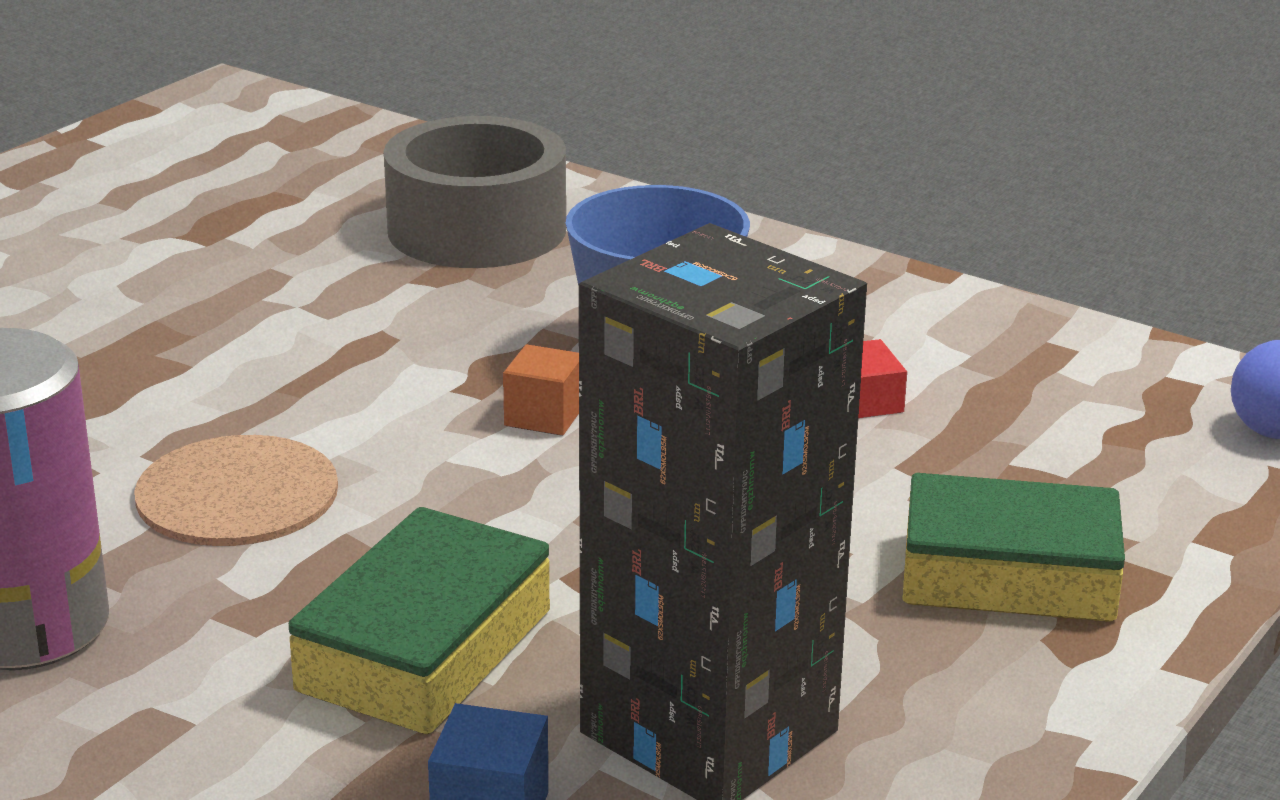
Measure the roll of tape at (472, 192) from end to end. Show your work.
Real span: about 9.7 cm
Edge pixels: (385, 192), (565, 192)
Span in the image = 565 - 385 = 180 px
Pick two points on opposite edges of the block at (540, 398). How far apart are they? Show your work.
Real span: about 3.9 cm
Edge pixels: (535, 430), (548, 348)
Span in the image = sqrt((548 - 535)^2 + (430 - 348)^2) = 83 px
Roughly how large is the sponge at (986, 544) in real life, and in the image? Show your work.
Real span: about 8.7 cm
Edge pixels: (907, 538), (1124, 555)
Span in the image = sqrt((1124 - 907)^2 + (555 - 538)^2) = 218 px
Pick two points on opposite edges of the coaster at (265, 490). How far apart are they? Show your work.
Real span: about 8.9 cm
Edge pixels: (135, 490), (336, 490)
Span in the image = 336 - 135 = 201 px
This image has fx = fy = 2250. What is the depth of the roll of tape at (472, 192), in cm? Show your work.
Depth = focal length * real span / span in the image = 2250 * 9.7 / 180 = 121.2 cm
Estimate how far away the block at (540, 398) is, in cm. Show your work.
Depth = focal length * real span / span in the image = 2250 * 3.9 / 83 = 105.7 cm
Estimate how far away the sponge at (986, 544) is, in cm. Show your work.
Depth = focal length * real span / span in the image = 2250 * 8.7 / 218 = 89.8 cm
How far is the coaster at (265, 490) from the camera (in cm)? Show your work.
Depth = focal length * real span / span in the image = 2250 * 8.9 / 201 = 99.6 cm
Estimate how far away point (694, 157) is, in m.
3.284
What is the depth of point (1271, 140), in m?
3.364
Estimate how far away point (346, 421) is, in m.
1.062
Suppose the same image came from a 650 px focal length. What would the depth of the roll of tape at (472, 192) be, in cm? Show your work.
Depth = focal length * real span / span in the image = 650 * 9.7 / 180 = 35.0 cm
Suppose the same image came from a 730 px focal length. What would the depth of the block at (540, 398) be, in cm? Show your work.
Depth = focal length * real span / span in the image = 730 * 3.9 / 83 = 34.3 cm
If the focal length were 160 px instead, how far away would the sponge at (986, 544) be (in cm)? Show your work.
Depth = focal length * real span / span in the image = 160 * 8.7 / 218 = 6.4 cm
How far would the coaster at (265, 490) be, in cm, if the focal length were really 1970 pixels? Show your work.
Depth = focal length * real span / span in the image = 1970 * 8.9 / 201 = 87.2 cm
